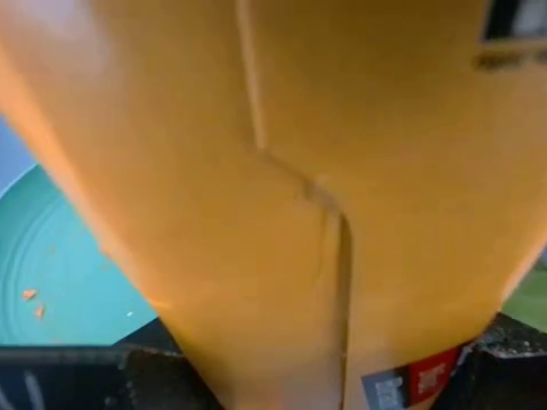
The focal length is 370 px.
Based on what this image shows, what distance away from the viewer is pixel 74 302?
299 millimetres

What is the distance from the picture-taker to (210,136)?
0.045 metres

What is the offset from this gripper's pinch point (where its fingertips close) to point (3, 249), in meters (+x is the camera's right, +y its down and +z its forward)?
(-0.229, 0.017, 0.189)

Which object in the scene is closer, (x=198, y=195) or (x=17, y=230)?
(x=198, y=195)

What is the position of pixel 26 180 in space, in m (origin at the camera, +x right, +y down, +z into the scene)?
(-0.208, -0.021, 0.311)

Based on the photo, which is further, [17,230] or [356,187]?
[17,230]

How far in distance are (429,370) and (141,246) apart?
0.054 m

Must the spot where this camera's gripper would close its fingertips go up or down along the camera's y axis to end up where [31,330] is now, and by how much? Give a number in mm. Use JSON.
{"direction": "down", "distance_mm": 78}

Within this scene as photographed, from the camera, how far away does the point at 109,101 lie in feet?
0.143

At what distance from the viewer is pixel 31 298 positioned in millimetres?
296

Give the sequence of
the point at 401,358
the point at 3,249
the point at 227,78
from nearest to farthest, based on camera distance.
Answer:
the point at 227,78 → the point at 401,358 → the point at 3,249

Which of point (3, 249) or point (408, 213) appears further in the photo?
point (3, 249)

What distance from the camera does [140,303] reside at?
30.1cm

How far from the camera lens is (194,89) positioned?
0.043 metres

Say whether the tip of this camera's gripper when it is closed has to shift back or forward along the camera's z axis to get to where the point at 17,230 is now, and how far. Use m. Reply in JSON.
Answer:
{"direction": "forward", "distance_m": 0.197}

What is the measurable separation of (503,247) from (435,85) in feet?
0.092

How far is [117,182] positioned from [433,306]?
0.051 m

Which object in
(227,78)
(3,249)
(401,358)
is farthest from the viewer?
(3,249)

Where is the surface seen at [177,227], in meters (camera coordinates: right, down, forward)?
(-0.013, 0.003, 0.052)

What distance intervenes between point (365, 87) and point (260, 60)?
0.49 inches

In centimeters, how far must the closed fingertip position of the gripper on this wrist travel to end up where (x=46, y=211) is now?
29.5

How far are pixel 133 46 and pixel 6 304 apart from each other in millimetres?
327

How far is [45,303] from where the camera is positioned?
0.972 ft

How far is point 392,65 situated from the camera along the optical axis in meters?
0.042

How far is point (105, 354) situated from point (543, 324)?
278 mm

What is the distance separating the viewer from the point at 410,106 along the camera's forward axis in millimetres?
44

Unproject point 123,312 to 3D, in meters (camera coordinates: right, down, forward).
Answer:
(-0.121, 0.087, 0.297)
